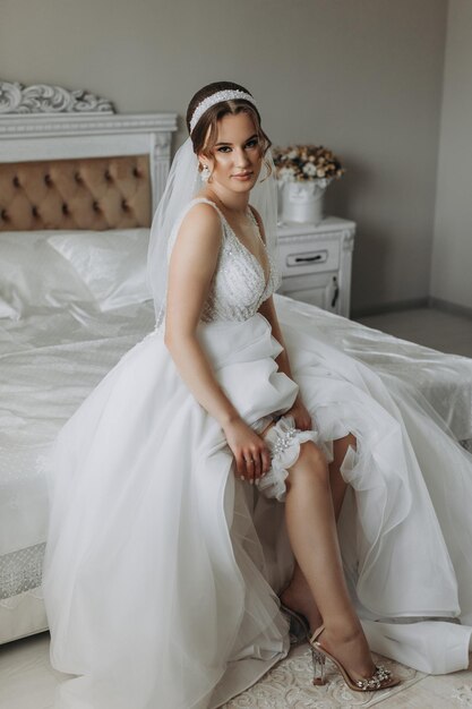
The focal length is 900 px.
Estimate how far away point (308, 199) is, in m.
4.848
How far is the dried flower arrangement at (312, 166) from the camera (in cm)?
470.7
